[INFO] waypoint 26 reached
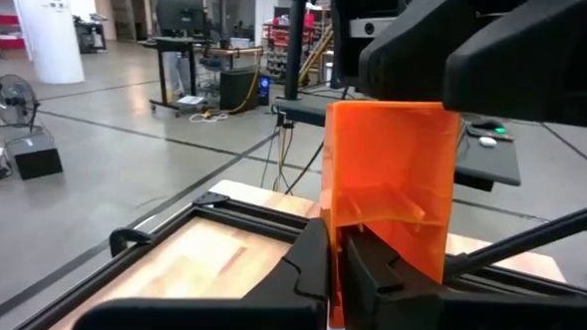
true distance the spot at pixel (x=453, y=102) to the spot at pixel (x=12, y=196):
10.1 feet
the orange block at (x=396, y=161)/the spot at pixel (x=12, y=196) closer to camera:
the orange block at (x=396, y=161)
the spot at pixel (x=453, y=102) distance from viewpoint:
0.2 feet
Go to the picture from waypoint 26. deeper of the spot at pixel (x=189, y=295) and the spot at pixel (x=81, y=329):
the spot at pixel (x=189, y=295)
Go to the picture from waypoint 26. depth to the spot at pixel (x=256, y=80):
15.8 feet
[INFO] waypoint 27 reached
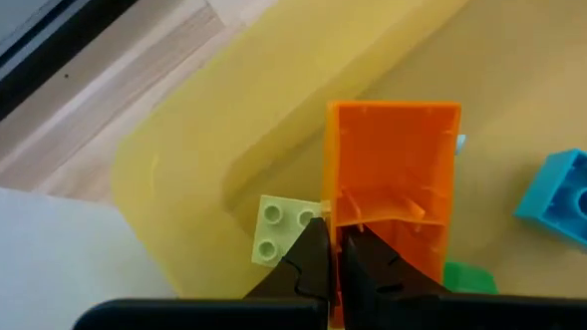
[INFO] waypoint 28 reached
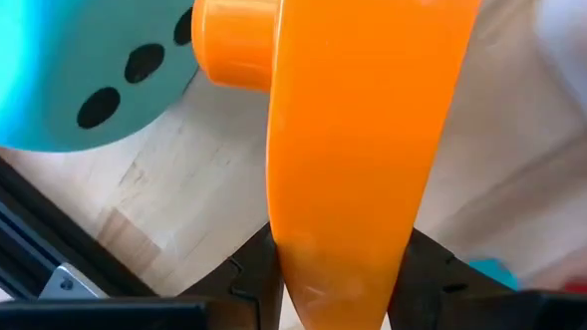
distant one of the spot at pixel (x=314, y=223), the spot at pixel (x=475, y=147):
the spot at pixel (x=475, y=147)
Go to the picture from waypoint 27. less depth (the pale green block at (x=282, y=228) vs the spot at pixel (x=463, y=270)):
the spot at pixel (x=463, y=270)
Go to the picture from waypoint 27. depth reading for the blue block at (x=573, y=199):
0.4 feet
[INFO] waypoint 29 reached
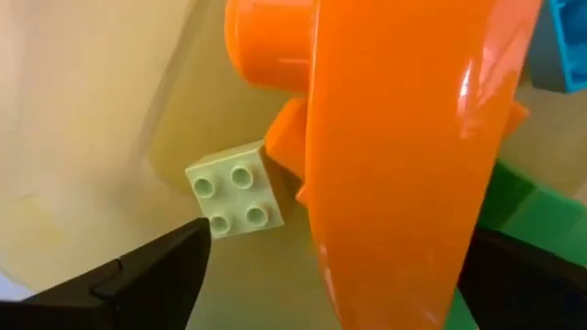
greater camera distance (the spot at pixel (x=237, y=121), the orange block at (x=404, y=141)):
the spot at pixel (x=237, y=121)
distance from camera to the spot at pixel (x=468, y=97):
0.2 feet
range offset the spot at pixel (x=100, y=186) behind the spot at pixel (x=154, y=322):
0.3 feet
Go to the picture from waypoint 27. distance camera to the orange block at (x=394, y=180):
0.3 feet
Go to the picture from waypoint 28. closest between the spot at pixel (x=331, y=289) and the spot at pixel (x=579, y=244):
the spot at pixel (x=331, y=289)
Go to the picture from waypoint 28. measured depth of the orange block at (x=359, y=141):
0.2 feet
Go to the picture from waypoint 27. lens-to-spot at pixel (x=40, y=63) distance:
0.6 feet
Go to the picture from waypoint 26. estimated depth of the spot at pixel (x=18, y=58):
15.9 feet
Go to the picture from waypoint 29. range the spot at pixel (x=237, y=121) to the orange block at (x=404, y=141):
0.3 feet
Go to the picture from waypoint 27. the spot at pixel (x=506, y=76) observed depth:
0.5 feet
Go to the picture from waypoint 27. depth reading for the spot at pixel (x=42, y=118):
0.7 feet
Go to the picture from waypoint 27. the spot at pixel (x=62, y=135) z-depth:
0.7 feet
